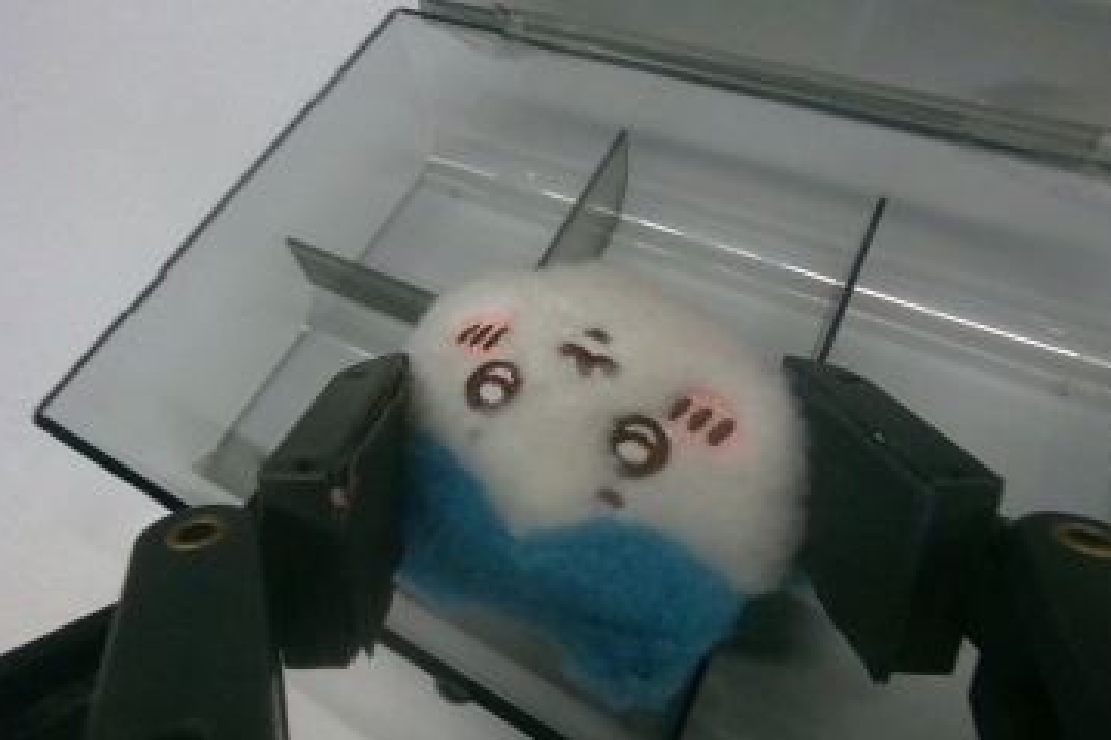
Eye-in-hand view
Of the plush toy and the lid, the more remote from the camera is the lid.
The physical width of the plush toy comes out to 0.050 m.
